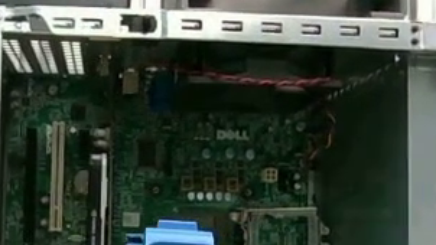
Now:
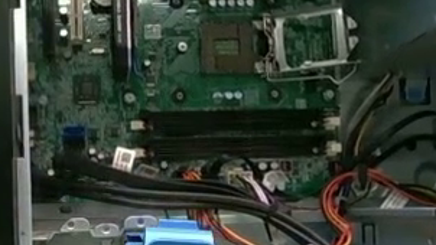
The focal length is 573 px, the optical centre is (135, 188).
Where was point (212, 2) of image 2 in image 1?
[191, 193]
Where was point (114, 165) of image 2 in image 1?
out of view
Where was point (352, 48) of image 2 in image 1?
out of view
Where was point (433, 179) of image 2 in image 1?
out of view
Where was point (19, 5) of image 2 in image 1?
out of view
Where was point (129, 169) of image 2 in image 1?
out of view
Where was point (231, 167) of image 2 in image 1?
out of view
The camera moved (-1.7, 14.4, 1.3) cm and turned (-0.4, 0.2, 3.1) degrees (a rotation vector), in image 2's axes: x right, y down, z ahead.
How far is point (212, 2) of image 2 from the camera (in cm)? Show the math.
Match in image 1: (191, 193)
Lens distortion: small
Without the rotation = (191, 193) rotated by (0.4, -0.2, -3.1) degrees = (189, 186)
Shift in y = 186 - 2 = 184 px
Pixels from centre = 186 - 188 = -2 px
Depth = (focal length × move down - pixels from centre × move ahead) / shift = (573 × 14.4 - (-2) × 1.3) / 184 = (8251.2 - (-2.6)) / 184 = 8253.8 / 184 = 44.9 cm
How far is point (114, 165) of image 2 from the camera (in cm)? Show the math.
Match in image 1: out of view, so can't triangulate
Depth by eye ≈ 36.8 cm
